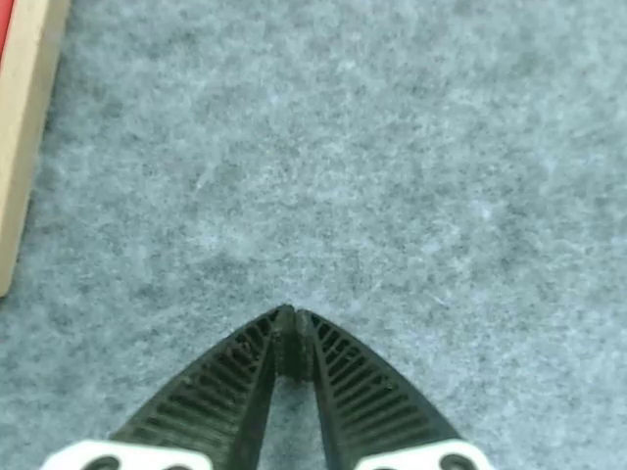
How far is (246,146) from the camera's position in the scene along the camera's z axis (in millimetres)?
125

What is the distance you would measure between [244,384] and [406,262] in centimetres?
5.4

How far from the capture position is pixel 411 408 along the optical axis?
0.087 m

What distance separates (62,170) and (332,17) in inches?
3.48

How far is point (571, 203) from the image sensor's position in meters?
0.120

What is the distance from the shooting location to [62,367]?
4.84 inches

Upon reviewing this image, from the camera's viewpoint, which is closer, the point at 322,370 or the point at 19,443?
the point at 322,370

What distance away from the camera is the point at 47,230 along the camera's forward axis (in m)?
0.125

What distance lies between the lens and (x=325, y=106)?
12.4cm

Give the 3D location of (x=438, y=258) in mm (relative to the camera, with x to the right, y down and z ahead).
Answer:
(31, 6, 121)

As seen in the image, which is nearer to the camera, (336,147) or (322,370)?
(322,370)

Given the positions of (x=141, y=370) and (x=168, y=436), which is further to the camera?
(x=141, y=370)

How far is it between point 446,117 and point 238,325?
0.267ft

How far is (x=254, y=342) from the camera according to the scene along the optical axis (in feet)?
0.352

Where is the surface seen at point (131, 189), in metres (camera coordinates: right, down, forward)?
(-0.054, -0.013, 0.125)

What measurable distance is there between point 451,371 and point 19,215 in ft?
0.415

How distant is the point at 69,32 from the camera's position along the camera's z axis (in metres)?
0.128

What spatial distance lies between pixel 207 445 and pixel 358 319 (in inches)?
2.13

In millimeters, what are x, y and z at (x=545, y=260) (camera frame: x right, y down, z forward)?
(60, 7, 120)

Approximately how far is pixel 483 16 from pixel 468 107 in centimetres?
2.6

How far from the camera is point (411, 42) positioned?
0.408 feet
